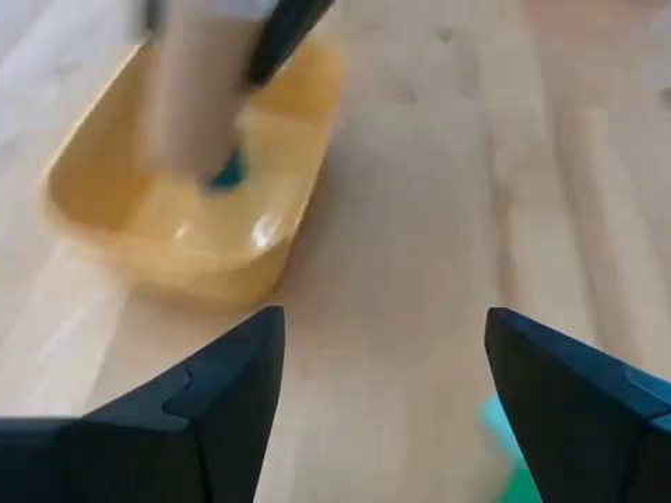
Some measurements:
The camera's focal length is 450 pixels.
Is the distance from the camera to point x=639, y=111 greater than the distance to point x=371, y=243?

Yes

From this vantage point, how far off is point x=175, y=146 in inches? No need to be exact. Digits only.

6

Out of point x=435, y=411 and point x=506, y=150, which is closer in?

point x=435, y=411

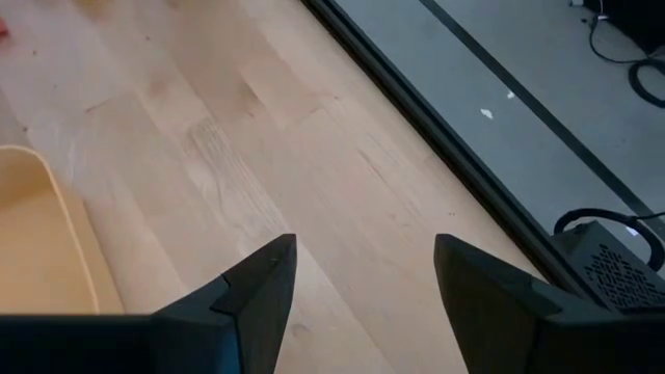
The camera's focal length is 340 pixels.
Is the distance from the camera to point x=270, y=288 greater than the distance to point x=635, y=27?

No

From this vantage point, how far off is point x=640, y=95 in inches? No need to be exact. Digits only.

63

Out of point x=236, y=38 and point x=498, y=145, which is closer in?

point x=236, y=38

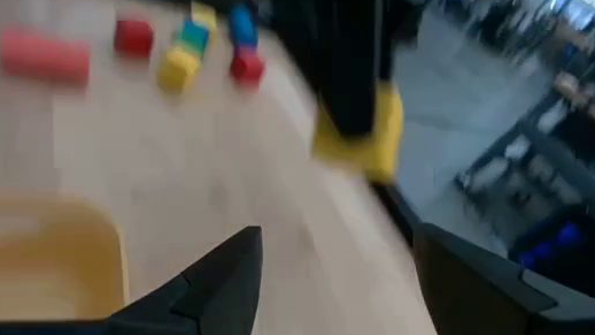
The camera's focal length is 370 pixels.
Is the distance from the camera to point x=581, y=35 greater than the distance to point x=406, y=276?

Yes

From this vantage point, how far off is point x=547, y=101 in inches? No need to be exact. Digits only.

87

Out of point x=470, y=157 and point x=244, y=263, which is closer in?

point x=244, y=263

